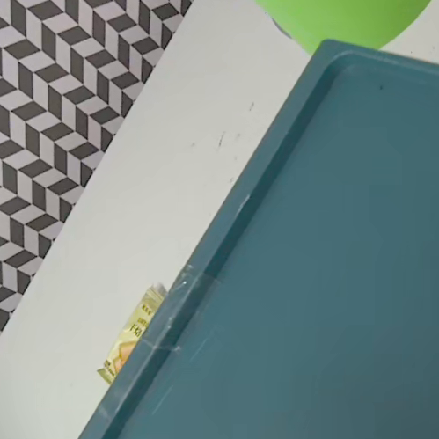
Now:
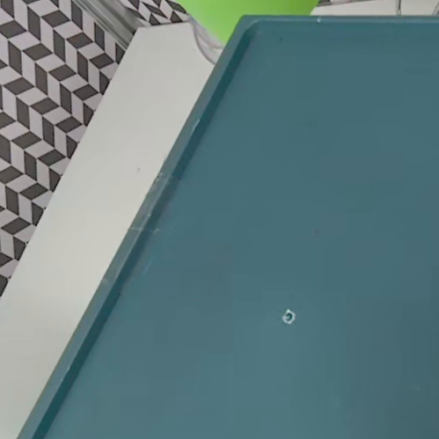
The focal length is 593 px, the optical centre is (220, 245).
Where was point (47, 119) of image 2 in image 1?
[101, 74]
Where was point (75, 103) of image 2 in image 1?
[132, 58]
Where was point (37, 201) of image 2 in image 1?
[85, 162]
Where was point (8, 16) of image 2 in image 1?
out of view
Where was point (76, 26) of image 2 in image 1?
out of view
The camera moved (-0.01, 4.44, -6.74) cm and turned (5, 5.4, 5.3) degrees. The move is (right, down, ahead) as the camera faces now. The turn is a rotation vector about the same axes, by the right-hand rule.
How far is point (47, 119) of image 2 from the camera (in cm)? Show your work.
Match in image 1: (101, 74)
Lens distortion: small, but non-square pixels can throw off triangulation
Estimated depth ≈ 84.2 cm
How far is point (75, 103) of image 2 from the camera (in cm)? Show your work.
Match in image 1: (132, 58)
Lens distortion: small, but non-square pixels can throw off triangulation
Estimated depth ≈ 86.7 cm
